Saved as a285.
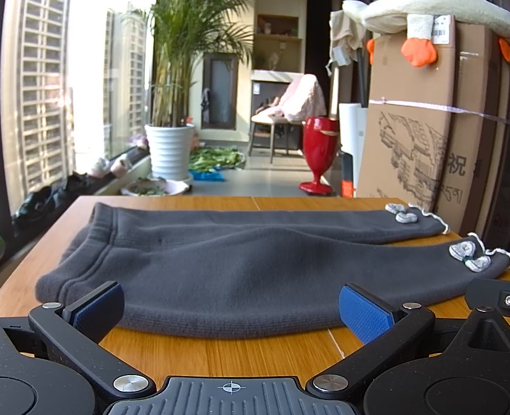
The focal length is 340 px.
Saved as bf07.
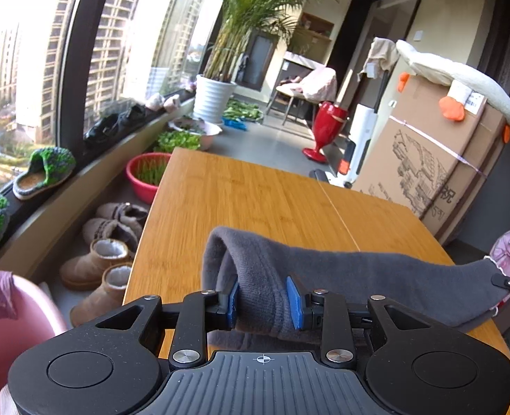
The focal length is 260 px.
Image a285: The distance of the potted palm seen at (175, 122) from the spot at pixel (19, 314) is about 193.9 cm.
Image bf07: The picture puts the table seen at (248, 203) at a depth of 33.3 cm.
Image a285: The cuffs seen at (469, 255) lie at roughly 32.0 cm from the camera.
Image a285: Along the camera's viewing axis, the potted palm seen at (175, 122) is 201.3 cm out.
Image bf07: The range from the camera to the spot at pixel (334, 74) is 276.9 cm.
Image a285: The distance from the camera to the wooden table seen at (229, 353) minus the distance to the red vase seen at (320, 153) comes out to -196.1 cm.
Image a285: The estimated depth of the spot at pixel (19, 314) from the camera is 19.9 cm.
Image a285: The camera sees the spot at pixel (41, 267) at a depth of 26.6 cm.
